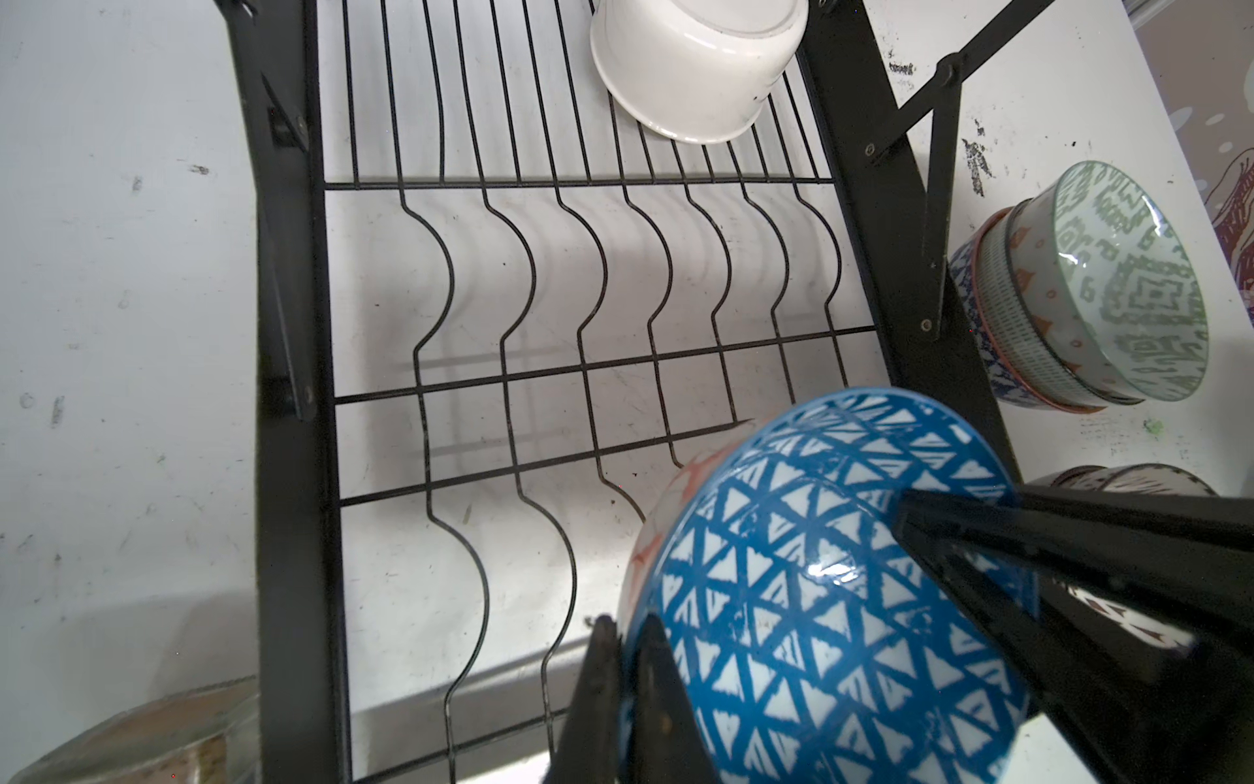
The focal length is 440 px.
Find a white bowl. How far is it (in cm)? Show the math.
Pixel: (690, 61)
Edges: (599, 71), (782, 71)
Apparent span = 782 - 599 = 183 px
Real span ≈ 9.3 cm
Depth = focal length · real span / apparent span = 440 · 9.3 / 183 = 22.4 cm
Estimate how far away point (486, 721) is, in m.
0.181
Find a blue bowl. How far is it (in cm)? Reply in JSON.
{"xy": [842, 676], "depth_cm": 13.5}
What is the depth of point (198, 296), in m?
0.190
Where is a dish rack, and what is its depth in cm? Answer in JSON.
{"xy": [481, 213], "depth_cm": 21.8}
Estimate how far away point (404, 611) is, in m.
0.181
